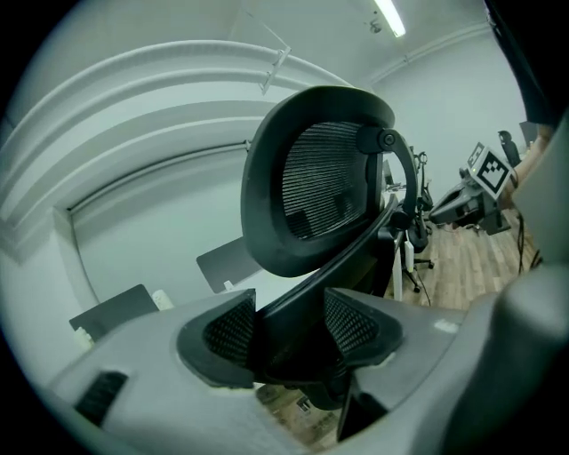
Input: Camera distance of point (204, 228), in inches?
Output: Around 35.7 inches.
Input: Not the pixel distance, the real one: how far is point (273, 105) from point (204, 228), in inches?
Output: Around 46.9 inches.
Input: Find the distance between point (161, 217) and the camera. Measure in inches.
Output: Around 29.4 inches.
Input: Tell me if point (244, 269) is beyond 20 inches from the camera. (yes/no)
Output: Yes.
